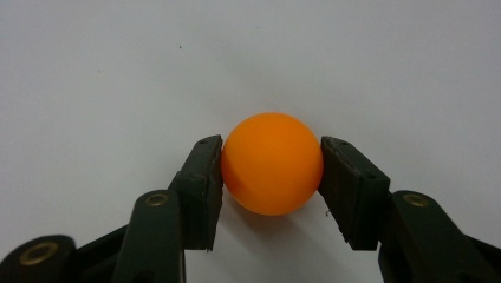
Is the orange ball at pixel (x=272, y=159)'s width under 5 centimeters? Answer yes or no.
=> yes
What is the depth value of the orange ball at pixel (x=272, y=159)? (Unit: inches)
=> 3.1 inches
